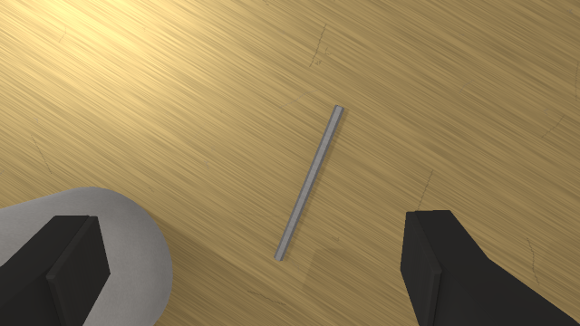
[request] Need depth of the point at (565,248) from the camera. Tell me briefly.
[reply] Its depth is about 16.6 cm.
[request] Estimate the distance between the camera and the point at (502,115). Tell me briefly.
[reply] About 16.4 cm from the camera.
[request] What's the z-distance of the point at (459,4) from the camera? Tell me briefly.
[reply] Somewhere near 16.2 cm.
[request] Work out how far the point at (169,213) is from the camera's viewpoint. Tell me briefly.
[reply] Somewhere near 19.0 cm.
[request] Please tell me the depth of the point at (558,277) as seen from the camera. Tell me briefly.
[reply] 16.8 cm, roughly.
